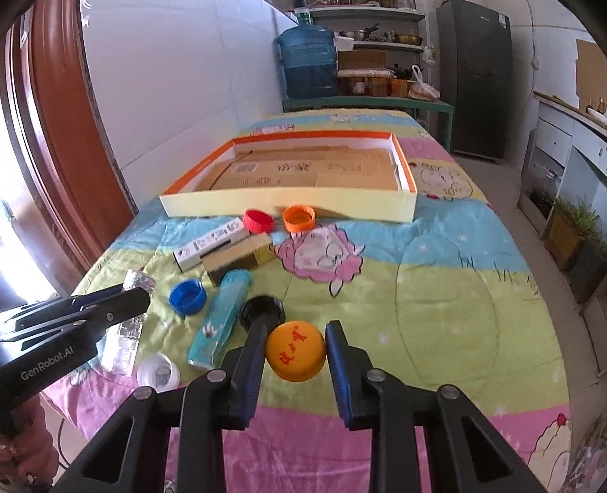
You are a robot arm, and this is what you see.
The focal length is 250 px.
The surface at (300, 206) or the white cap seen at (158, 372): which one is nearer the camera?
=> white cap seen at (158, 372)
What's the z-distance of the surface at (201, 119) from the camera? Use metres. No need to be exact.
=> 0.48
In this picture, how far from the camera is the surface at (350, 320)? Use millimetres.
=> 158
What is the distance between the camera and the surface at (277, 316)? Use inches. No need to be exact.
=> 6
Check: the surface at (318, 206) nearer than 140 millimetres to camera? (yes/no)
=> No.
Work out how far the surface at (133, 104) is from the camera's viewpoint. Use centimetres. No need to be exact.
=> 28
